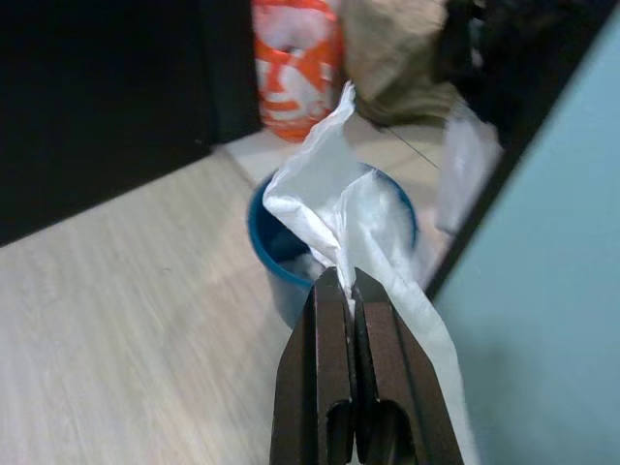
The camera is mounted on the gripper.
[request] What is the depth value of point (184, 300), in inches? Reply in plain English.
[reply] From the viewpoint of this photo, point (184, 300) is 34.7 inches away.
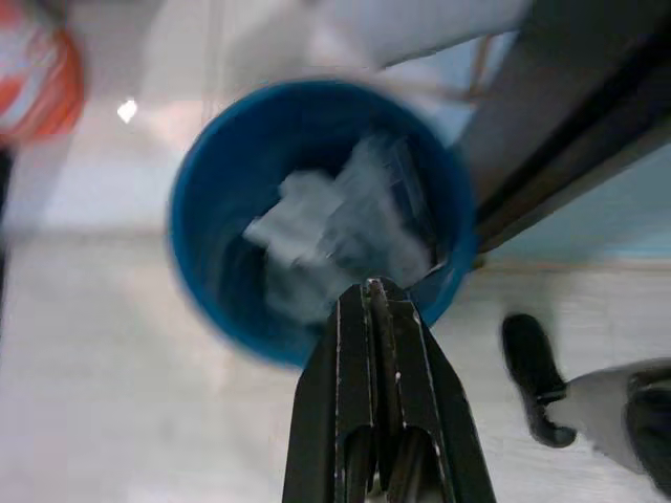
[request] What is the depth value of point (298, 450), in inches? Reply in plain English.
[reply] From the viewpoint of this photo, point (298, 450) is 2.6 inches away.
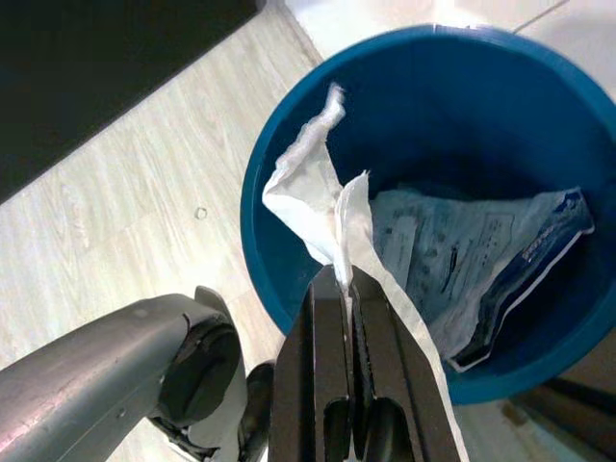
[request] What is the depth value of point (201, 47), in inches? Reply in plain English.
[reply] From the viewpoint of this photo, point (201, 47) is 29.8 inches away.
